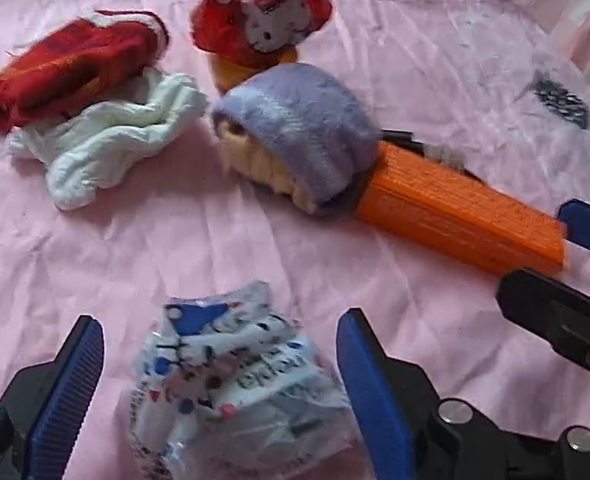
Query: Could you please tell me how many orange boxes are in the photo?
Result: One orange box.
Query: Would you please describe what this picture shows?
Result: A gripper is held over a pink cloth surface with a crinkled patterned plastic package between its fingers, and various items such as folded cloths and an orange block-shaped object lie beyond it.
Query: Give me the depth of the white cloth seen at [107, 146]. Use m. Just the number.
Result: 0.150
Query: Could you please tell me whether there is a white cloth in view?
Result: Yes, there is.
